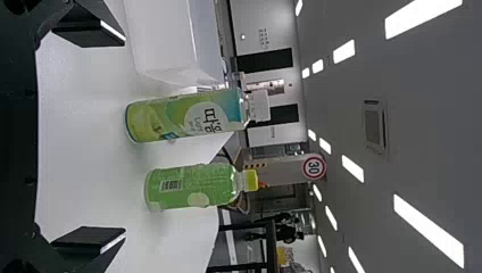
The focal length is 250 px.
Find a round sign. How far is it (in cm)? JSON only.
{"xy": [314, 164], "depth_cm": 481.1}
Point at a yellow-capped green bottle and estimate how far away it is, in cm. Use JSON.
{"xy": [199, 185], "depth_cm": 36.5}
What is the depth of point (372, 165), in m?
4.381
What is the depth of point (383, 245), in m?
4.326
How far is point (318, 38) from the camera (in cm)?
714.4
